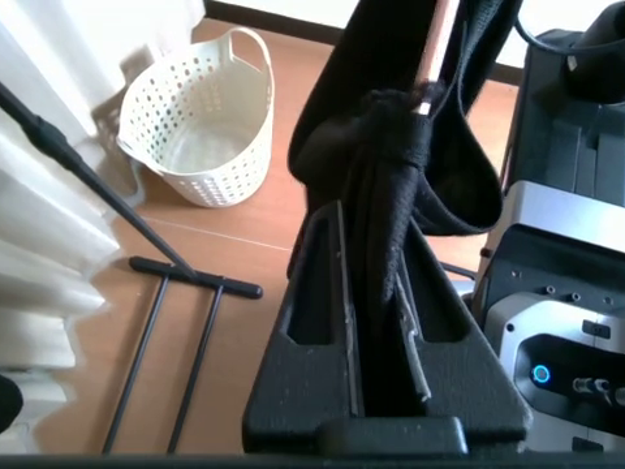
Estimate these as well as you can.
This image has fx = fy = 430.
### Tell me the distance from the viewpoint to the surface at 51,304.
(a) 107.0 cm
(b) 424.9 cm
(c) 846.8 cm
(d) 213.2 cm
(a) 107.0 cm

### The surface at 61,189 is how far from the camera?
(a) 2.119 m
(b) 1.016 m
(b) 1.016 m

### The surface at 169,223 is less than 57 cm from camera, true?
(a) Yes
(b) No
(b) No

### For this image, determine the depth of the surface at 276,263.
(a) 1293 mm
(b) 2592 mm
(a) 1293 mm

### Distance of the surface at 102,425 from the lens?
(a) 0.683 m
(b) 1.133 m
(b) 1.133 m

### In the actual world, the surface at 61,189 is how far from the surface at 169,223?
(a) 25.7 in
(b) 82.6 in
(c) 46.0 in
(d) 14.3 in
(d) 14.3 in

